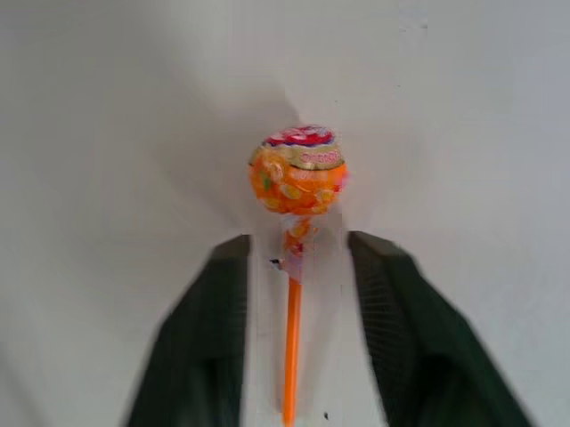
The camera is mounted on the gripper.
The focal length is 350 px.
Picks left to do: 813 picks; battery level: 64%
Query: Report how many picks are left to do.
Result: There are 813 picks left to do.
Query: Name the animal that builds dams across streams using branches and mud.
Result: The beaver builds dams across streams using branches and mud.
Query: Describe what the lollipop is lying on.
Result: On a plain, pale surface.
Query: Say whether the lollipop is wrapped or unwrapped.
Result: The lollipop is still wrapped.
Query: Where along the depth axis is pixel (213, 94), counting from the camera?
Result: Roughly 11.0 centimetres from the viewpoint.
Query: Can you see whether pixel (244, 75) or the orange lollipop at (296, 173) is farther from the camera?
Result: Pixel (244, 75) sits farther back.
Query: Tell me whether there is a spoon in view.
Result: No, there is no spoon in view.
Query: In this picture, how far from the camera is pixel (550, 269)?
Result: Somewhere near 11.2 centimetres.
